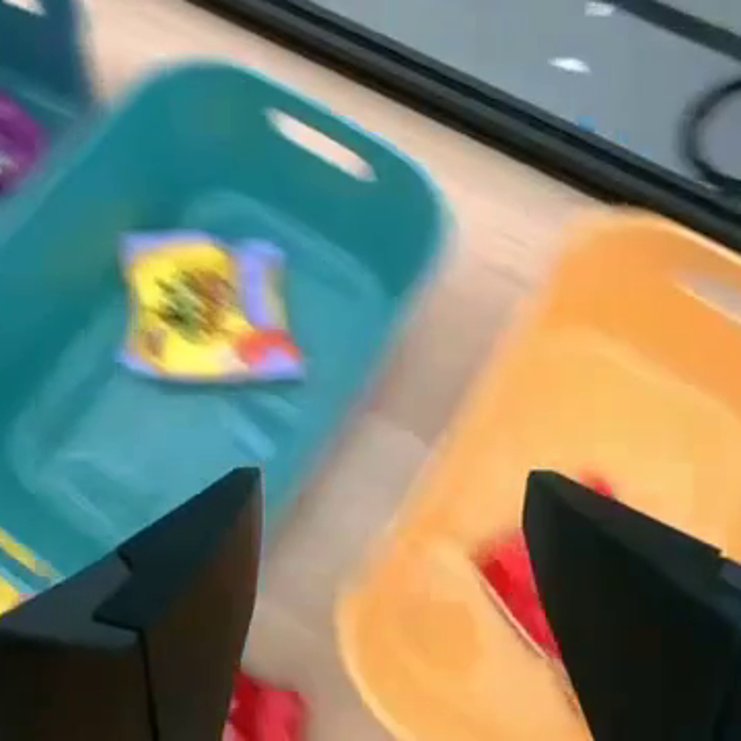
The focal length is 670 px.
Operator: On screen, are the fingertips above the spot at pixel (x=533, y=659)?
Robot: yes
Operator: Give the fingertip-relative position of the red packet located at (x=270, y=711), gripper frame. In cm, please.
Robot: 3.3 to the left, 14.9 down, 9.3 forward
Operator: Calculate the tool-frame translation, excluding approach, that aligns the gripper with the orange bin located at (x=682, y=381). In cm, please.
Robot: 15.1 to the right, 5.4 down
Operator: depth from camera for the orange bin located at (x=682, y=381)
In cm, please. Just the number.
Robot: 30.4
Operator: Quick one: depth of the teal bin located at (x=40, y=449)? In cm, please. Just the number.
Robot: 29.9
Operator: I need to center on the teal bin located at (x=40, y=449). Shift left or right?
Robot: left
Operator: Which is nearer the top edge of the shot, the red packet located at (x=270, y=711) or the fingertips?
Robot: the fingertips
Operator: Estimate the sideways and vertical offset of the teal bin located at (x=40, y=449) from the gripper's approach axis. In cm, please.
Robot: 14.1 to the left, 8.0 down
